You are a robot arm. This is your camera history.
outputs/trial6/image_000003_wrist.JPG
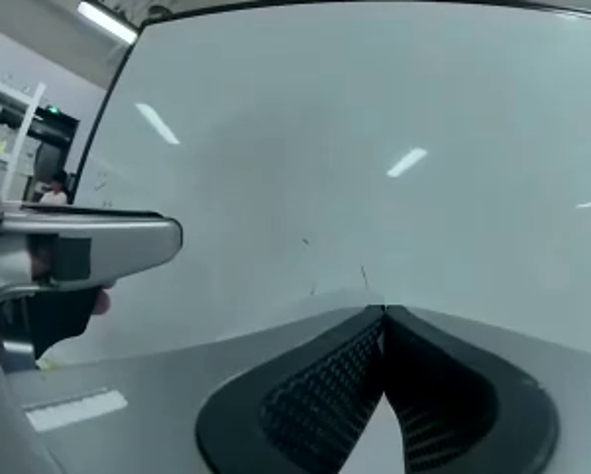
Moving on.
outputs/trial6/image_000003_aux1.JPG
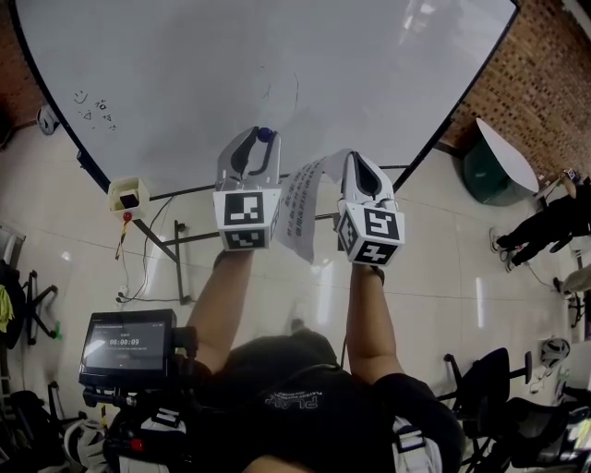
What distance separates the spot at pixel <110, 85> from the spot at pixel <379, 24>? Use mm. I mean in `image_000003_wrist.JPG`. 598 mm.
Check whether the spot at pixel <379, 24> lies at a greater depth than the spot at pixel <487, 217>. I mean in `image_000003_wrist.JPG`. Yes.
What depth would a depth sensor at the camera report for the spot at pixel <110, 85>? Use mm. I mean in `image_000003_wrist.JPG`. 601 mm.
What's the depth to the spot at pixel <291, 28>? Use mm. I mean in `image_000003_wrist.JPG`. 440 mm.
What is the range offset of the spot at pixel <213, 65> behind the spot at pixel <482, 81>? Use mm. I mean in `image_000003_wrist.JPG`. 174 mm.
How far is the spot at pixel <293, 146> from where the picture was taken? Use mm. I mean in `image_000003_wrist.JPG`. 408 mm.
